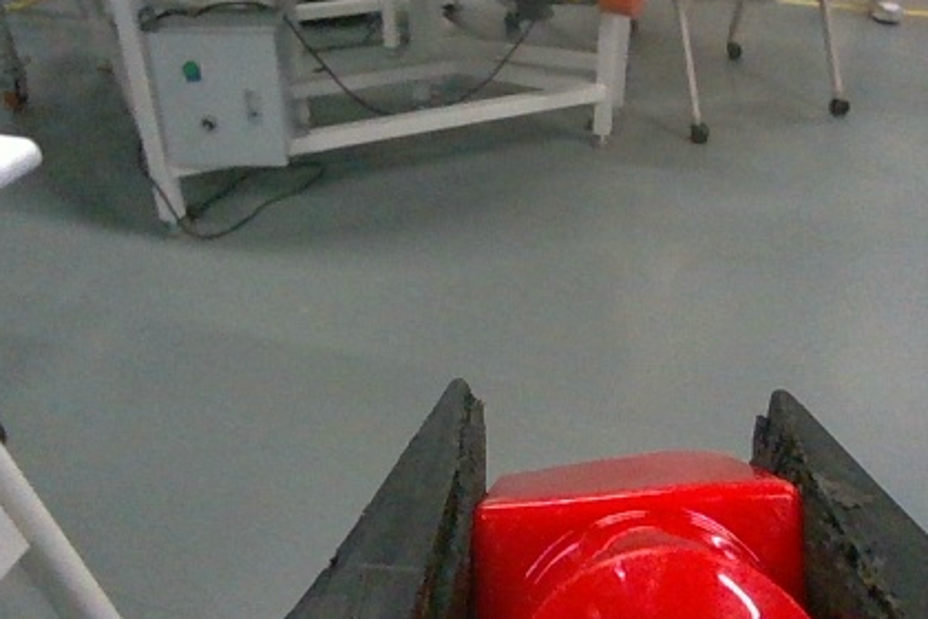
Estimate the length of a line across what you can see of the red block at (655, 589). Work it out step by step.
Physical span ≈ 3.0 cm
Opposite edges: (476, 589), (803, 589)
Span in the image = 803 - 476 = 327 px
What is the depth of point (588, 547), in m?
0.073
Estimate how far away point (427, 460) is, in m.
0.083
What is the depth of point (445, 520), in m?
0.075
